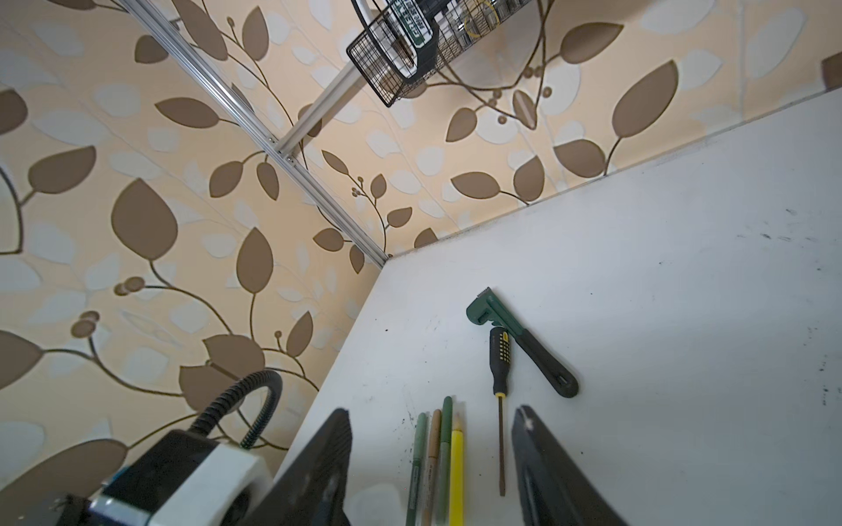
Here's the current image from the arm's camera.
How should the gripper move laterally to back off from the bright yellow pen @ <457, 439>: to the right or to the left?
left
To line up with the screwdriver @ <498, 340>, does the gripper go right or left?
right
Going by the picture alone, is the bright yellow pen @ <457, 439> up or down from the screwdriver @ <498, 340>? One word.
down
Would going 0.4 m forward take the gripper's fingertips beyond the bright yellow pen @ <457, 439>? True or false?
True.
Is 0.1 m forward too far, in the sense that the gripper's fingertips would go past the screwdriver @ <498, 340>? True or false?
False.
